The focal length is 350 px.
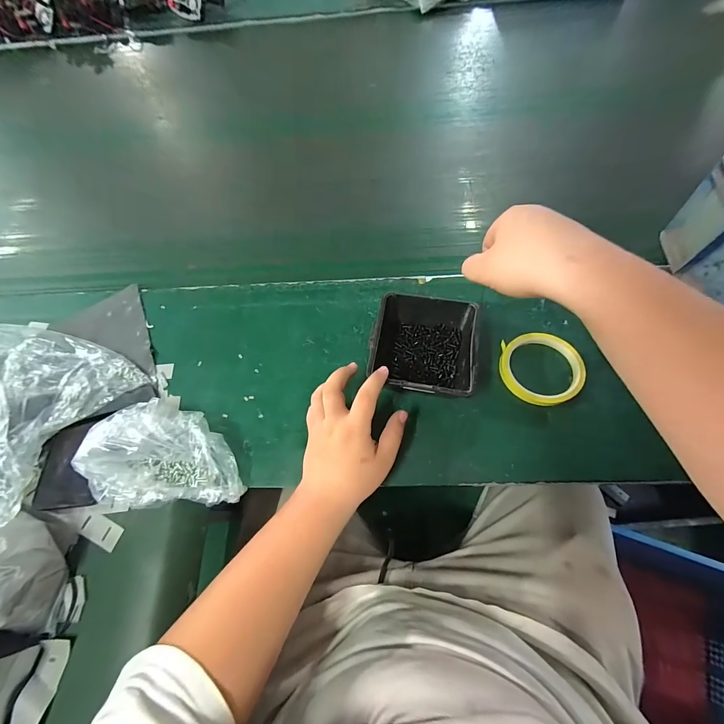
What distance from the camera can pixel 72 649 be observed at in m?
0.345

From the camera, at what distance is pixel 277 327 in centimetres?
48.8

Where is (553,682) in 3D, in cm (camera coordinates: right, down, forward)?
(19.3, 32.3, 35.0)

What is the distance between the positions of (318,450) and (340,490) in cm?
4.8

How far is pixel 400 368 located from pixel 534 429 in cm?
17.4

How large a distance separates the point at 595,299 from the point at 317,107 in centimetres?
71.8

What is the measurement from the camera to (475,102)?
2.445 ft

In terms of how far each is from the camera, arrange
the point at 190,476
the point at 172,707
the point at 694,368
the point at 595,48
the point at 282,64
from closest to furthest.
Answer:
1. the point at 694,368
2. the point at 172,707
3. the point at 190,476
4. the point at 282,64
5. the point at 595,48

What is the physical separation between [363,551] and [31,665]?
0.377m

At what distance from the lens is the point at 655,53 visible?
0.787 metres

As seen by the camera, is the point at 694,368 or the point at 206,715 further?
the point at 206,715

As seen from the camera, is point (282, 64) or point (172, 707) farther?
point (282, 64)

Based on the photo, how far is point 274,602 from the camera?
0.308 metres

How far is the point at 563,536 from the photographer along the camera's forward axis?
0.494m

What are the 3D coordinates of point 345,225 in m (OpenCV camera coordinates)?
(-0.039, -0.316, 0.806)

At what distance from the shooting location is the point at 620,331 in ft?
0.804

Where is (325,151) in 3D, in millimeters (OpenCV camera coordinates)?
(-78, -455, 750)

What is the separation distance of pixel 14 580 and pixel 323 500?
28.9 centimetres

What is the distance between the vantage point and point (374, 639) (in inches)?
14.46

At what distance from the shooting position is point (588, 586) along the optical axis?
17.18 inches

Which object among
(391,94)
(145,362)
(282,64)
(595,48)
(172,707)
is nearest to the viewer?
(172,707)

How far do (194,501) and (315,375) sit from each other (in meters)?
0.200

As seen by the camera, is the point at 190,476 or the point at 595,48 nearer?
the point at 190,476
